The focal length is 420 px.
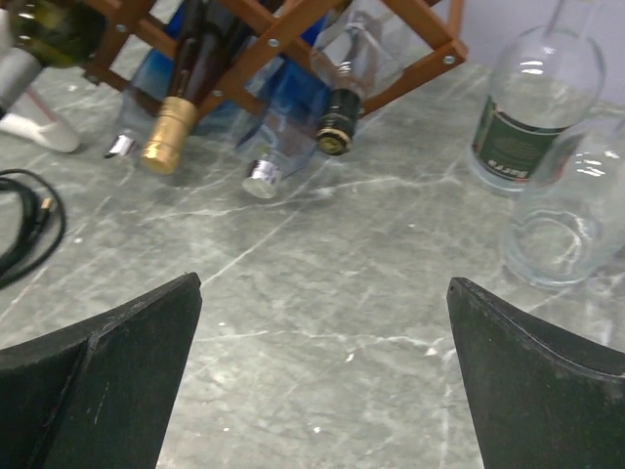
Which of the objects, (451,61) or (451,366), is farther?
(451,366)

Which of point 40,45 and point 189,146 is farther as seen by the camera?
point 189,146

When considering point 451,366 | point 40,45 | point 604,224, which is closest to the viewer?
point 604,224

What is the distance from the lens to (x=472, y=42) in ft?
1.775

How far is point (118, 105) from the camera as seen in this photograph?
1.928ft

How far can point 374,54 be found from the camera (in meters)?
0.343

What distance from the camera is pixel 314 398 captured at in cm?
37.8

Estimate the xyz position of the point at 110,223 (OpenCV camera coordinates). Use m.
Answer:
(-0.229, -0.013, 0.495)

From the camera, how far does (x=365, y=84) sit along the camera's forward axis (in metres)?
0.349

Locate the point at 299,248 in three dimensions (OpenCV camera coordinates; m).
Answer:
(-0.013, 0.015, 0.452)

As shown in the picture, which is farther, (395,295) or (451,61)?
(395,295)

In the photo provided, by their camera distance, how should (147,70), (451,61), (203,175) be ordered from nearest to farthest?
(451,61), (147,70), (203,175)

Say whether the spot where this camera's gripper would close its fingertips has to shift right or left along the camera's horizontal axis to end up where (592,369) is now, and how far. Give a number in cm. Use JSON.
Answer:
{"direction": "right", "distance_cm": 4.2}

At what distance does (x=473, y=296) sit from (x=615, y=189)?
243 mm

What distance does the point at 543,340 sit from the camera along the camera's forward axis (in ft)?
0.279

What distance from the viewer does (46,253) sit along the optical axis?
481 millimetres

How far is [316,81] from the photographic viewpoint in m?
0.442

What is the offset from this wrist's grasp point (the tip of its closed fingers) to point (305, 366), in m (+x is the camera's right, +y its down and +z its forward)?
(-0.010, 0.104, 0.243)

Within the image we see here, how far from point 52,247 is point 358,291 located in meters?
0.342

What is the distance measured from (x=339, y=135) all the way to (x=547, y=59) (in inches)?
7.31

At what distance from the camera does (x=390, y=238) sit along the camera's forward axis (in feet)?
1.460

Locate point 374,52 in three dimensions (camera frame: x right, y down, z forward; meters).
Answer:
(0.051, -0.149, 0.343)

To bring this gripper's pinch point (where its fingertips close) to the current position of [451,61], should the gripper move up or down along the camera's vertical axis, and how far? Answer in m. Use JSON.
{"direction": "up", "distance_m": 0.162}

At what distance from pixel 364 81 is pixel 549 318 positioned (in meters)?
0.277

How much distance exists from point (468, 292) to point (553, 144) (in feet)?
1.036

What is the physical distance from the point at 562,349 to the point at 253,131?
366 millimetres

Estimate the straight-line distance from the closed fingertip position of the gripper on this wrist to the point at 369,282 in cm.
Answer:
28.2
